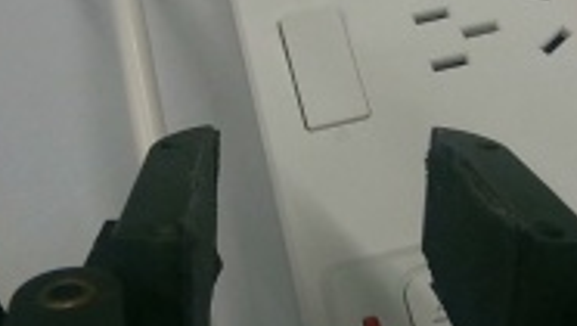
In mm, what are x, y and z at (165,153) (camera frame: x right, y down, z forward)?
(-17, -1, 92)

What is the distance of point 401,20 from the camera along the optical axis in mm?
150

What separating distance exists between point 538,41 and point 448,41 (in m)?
0.019

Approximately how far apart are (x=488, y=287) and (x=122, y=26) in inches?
4.05

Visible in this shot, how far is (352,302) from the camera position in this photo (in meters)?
0.125

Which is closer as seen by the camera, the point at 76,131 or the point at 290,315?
the point at 290,315

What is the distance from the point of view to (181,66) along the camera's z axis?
18.0 cm

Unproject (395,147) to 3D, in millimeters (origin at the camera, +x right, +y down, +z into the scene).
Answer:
(22, -3, 138)

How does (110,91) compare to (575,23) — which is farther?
(110,91)

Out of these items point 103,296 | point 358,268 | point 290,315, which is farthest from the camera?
point 290,315

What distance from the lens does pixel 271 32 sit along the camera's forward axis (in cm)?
15.2

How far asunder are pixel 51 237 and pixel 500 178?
11.6 centimetres

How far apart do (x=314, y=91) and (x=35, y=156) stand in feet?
0.254

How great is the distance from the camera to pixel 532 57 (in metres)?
0.144

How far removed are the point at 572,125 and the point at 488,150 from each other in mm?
55

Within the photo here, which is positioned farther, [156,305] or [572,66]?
[572,66]

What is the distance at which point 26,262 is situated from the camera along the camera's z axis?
160 millimetres

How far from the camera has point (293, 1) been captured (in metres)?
0.155

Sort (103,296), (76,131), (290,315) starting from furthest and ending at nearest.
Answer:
(76,131)
(290,315)
(103,296)

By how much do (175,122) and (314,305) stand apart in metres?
0.069

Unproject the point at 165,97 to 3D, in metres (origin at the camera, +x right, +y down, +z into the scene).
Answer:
(-0.032, -0.017, 0.176)

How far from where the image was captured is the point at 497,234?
7.7 centimetres

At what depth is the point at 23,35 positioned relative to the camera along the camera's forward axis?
0.619ft
